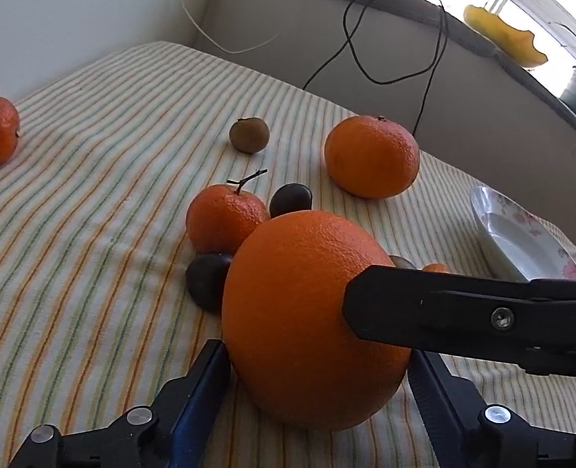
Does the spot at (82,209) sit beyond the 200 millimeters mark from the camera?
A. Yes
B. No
B

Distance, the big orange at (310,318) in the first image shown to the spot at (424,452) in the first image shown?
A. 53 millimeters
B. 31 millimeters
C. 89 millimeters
C

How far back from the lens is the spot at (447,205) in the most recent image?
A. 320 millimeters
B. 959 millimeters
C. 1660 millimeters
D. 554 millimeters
A

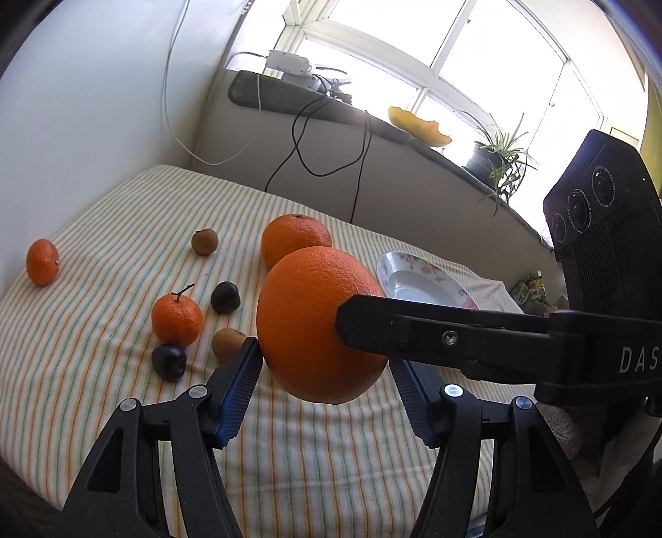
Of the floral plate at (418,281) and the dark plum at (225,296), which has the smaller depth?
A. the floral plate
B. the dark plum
B

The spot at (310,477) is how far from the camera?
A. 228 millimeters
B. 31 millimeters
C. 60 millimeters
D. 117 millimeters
D

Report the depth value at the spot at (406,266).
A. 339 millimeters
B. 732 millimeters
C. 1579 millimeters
A

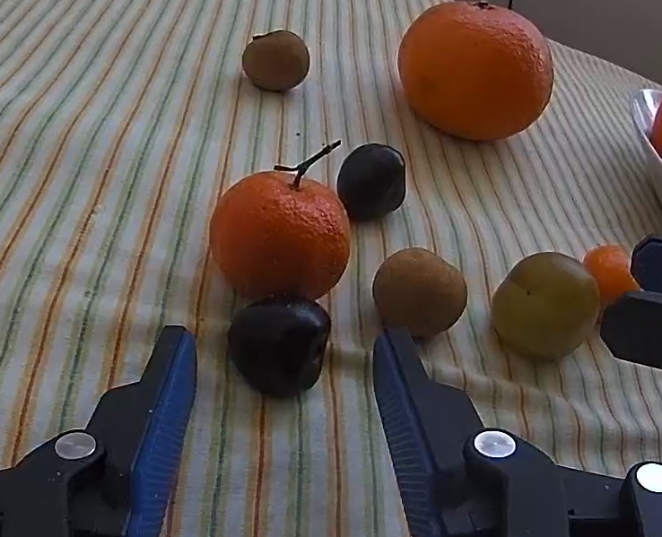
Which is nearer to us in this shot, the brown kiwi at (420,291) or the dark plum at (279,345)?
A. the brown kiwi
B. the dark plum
B

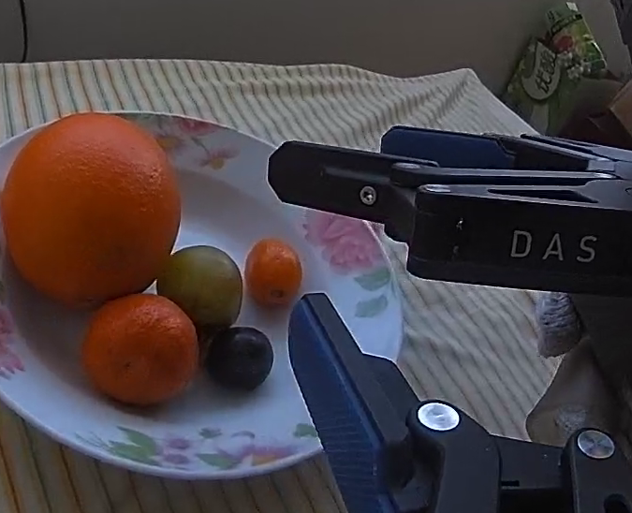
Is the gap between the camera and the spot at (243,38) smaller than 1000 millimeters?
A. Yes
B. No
A

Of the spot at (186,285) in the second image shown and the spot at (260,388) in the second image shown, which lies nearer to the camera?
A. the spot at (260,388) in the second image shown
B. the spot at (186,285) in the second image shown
A

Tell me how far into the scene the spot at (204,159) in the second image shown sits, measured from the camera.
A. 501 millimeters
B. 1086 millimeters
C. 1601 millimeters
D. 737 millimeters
A

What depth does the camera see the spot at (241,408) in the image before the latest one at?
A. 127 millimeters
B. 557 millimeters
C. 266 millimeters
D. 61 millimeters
A

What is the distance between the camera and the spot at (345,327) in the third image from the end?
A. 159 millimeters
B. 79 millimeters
B

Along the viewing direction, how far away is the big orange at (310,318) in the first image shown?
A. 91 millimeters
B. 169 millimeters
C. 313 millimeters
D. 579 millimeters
A

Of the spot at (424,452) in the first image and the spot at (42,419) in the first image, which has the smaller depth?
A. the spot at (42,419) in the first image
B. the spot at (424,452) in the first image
A

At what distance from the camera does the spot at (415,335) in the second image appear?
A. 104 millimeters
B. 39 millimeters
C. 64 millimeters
C

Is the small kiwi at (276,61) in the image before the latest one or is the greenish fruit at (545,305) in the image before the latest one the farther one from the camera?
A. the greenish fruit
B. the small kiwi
B

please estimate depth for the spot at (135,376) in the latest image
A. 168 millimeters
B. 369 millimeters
A

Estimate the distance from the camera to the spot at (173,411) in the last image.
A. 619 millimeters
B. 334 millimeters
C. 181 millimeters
C

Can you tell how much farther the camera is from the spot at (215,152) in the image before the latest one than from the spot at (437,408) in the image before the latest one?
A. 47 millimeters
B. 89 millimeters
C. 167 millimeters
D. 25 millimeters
B

